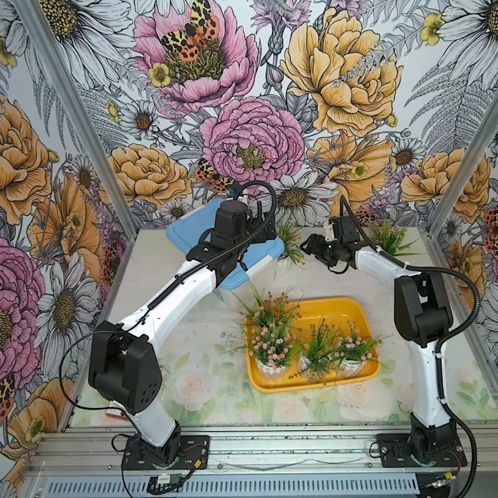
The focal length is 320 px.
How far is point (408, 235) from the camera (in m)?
1.004
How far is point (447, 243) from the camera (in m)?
1.199
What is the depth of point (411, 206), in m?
1.207
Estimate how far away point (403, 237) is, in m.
1.016
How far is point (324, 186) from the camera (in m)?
1.139
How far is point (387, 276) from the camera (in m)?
0.681
